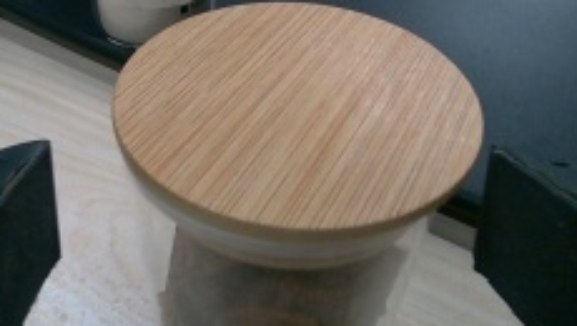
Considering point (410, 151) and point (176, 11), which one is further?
point (176, 11)

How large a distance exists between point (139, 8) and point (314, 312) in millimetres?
169

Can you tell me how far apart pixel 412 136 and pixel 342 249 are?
23mm

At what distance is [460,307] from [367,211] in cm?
10.7

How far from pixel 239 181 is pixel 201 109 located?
19 millimetres

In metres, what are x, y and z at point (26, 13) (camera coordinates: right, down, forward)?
(-0.130, -0.074, 0.252)

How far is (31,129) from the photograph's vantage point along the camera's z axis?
8.52 inches

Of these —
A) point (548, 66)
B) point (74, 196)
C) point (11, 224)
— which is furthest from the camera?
point (548, 66)

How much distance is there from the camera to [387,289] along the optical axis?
0.369ft

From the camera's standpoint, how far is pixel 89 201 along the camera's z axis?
7.53 inches

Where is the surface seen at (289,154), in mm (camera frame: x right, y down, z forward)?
(0, -2, 90)

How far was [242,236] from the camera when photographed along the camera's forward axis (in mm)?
85

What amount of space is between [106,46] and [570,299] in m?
0.208

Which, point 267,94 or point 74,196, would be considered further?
point 74,196

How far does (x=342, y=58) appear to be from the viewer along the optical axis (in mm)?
111

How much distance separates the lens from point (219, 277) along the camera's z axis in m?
0.101

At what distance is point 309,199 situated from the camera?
3.31 inches

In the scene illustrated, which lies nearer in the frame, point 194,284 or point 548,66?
point 194,284

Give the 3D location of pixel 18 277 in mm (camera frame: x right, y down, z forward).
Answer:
(-42, 18, 80)

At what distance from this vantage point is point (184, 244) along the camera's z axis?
99 millimetres

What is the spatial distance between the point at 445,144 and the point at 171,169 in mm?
46

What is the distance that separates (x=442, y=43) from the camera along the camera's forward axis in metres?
0.265

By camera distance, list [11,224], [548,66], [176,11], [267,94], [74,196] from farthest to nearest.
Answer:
[548,66] → [176,11] → [74,196] → [267,94] → [11,224]
